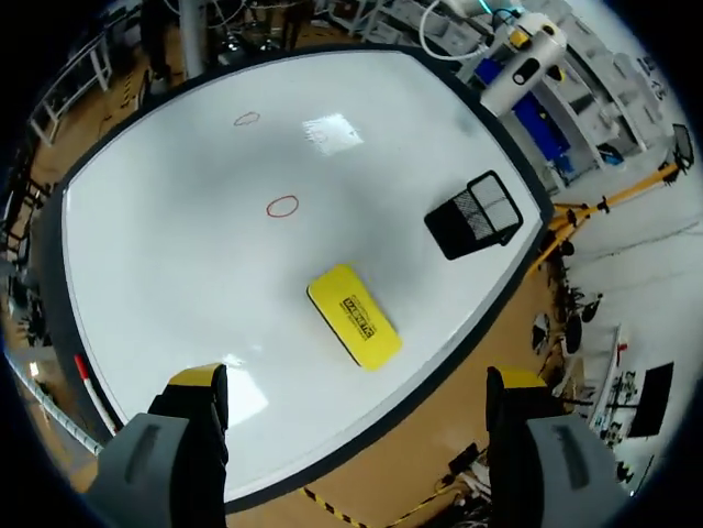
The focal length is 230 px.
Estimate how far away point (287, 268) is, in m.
0.240
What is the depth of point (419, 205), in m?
0.309
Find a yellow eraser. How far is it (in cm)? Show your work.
Pixel: (347, 307)
Edge pixels: (325, 274), (385, 362)
Apparent size = sqrt((385 - 325)^2 + (362 - 274)^2) = 107 px
Actual size ≈ 10.9 cm
Depth = focal length * actual size / apparent size = 230 * 10.9 / 107 = 23.4 cm
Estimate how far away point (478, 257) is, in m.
0.326
